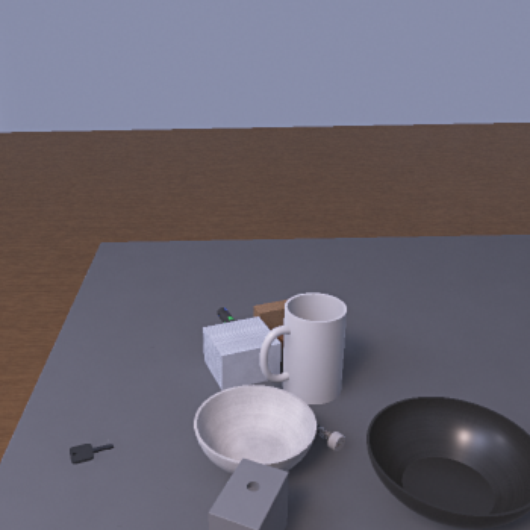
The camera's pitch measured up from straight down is 65 deg.
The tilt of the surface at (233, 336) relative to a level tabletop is 0 deg.
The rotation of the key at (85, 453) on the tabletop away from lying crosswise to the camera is 22 deg.
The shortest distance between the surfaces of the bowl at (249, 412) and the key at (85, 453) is 10 centimeters.
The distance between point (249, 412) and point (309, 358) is 9 centimeters.
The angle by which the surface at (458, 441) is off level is 43 deg.
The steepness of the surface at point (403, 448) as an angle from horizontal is 41 deg.
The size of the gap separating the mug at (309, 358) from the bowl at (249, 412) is 3 centimeters.
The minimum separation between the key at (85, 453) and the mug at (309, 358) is 19 centimeters.
